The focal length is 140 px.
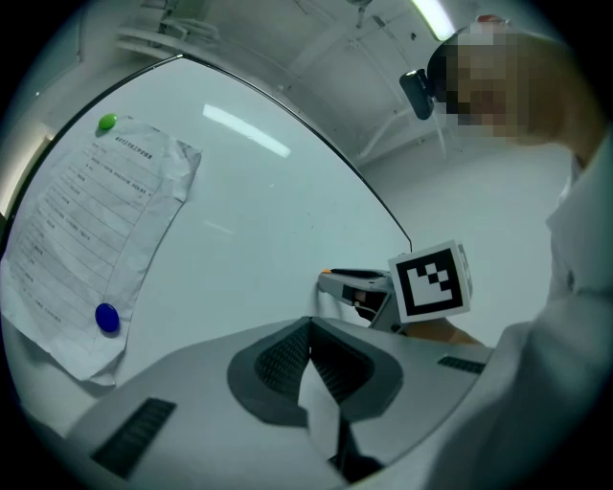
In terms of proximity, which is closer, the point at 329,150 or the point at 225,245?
the point at 225,245

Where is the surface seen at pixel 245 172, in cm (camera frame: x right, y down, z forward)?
(-9.0, -10.6, 18.8)

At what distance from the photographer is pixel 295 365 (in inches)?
3.19

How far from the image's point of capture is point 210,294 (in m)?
0.138

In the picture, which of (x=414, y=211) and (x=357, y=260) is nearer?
(x=357, y=260)

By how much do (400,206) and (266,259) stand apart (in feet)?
5.911

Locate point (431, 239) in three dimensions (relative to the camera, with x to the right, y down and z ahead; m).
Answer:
(1.220, -0.056, 1.167)

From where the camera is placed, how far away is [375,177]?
1.867 metres

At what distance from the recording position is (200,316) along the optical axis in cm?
12.7

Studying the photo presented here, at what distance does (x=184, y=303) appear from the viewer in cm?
11.9

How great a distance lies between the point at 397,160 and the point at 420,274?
2361mm

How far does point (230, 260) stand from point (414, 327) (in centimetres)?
21.2

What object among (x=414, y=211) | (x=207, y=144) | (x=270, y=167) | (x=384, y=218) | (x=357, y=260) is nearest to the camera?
(x=207, y=144)

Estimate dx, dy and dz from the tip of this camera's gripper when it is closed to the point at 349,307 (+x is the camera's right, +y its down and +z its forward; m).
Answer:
(0.078, 0.075, 0.167)

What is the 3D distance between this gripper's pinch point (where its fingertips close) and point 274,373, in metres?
0.057

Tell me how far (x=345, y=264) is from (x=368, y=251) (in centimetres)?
11.1

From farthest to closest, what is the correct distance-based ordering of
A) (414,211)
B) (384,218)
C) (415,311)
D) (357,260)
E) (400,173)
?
(400,173) → (414,211) → (384,218) → (357,260) → (415,311)

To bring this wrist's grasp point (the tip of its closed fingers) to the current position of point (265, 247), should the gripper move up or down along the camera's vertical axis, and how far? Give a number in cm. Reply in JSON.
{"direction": "up", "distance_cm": 5.1}

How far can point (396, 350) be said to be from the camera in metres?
0.059

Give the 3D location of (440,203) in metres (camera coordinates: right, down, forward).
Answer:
(1.419, -0.451, 1.193)

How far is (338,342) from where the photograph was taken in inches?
2.88

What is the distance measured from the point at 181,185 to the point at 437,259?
27.3cm

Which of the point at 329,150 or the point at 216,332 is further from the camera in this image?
the point at 329,150

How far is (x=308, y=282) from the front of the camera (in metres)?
0.226

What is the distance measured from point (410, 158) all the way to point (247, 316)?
8.016 ft

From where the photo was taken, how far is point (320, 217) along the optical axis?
269 mm

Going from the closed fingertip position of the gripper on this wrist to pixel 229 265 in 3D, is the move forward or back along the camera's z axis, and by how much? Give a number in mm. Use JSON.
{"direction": "forward", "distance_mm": 48}
